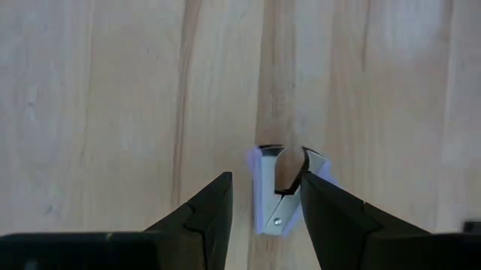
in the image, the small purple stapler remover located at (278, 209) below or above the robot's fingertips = Below.
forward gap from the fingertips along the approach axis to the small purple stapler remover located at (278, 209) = 1.8 centimeters.
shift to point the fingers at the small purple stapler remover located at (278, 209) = Right by 1.0 centimeters, down by 2.9 centimeters.
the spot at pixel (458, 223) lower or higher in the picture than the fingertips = Lower.
